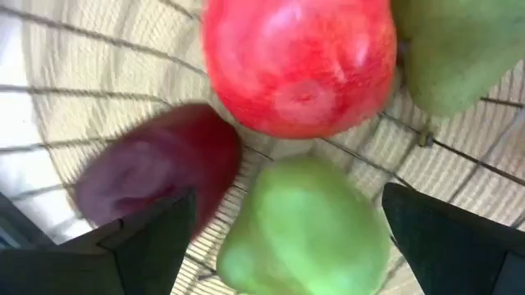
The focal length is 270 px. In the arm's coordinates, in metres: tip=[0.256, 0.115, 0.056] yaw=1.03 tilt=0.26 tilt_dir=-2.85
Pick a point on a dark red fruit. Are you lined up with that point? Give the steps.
Dark red fruit: at (160, 165)
Spot straight below the gripper: (300, 162)
Offset right in the picture ≈ -0.057 m
Offset up in the picture ≈ 0.011 m
Picture right, in the arm's axes = (cos(yaw), sin(yaw)) = (cos(1.03), sin(1.03)) = (0.515, 0.857)
Picture up, in the arm's axes = (-sin(yaw), cos(yaw)) = (-0.857, 0.515)
Move = offset right * picture right + offset up * picture up = -0.057 * (0.515, 0.857) + 0.011 * (-0.857, 0.515) = (-0.039, -0.043) m
Goal = tip + move = (0.256, 0.115) + (-0.039, -0.043) = (0.217, 0.072) m
Length of the move = sqrt((-0.039)^2 + (-0.043)^2) = 0.058 m
Lined up (within 0.02 m)? 0.058 >= 0.02, so no
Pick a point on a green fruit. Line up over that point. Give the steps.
Green fruit: at (308, 225)
Spot straight below the gripper: (300, 162)
Offset right in the picture ≈ 0.009 m
Offset up in the picture ≈ -0.012 m
Picture right, in the arm's axes = (cos(yaw), sin(yaw)) = (cos(1.03), sin(1.03)) = (0.515, 0.857)
Picture up, in the arm's axes = (-sin(yaw), cos(yaw)) = (-0.857, 0.515)
Move = offset right * picture right + offset up * picture up = 0.009 * (0.515, 0.857) + (-0.012) * (-0.857, 0.515) = (0.015, 0.002) m
Goal = tip + move = (0.256, 0.115) + (0.015, 0.002) = (0.271, 0.117) m
Length of the move = sqrt(0.015^2 + 0.002^2) = 0.015 m
Lined up before the move (within 0.02 m)? 0.015 < 0.02, so yes
